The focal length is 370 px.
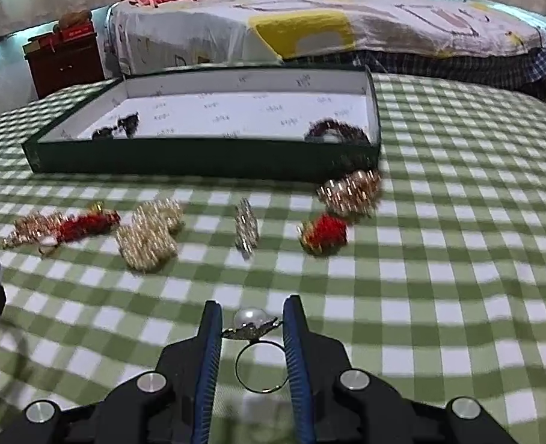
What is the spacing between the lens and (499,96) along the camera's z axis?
16.91 inches

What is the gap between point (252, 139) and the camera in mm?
250

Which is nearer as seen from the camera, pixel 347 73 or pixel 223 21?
pixel 347 73

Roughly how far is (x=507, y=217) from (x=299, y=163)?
0.513 ft

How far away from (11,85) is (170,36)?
1867 millimetres

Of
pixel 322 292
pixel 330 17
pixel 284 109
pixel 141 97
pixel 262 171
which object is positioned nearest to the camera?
pixel 322 292

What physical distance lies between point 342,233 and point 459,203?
10.0 cm

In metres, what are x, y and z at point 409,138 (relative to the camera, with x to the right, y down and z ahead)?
(0.128, -0.077, 0.320)

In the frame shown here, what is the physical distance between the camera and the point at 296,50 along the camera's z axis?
634 millimetres

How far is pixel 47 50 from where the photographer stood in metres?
1.70

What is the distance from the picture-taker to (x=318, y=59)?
26.08 inches

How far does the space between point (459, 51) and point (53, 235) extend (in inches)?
39.96

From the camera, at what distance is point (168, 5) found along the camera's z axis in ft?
5.16

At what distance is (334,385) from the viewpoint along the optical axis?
0.07m

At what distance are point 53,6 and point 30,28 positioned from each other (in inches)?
8.13

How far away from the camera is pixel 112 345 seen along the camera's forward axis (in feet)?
0.53

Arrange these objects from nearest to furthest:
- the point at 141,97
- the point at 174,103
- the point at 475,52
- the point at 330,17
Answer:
the point at 174,103 → the point at 141,97 → the point at 330,17 → the point at 475,52

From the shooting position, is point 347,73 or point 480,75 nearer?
point 347,73

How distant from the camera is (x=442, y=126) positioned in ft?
1.13

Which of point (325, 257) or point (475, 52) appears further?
point (475, 52)

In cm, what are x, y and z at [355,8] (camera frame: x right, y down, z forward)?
(20.6, -51.4, 76.7)

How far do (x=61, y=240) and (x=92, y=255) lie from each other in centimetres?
3.6

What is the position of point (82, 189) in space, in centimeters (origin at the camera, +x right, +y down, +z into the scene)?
(-16.1, -2.7, 28.2)
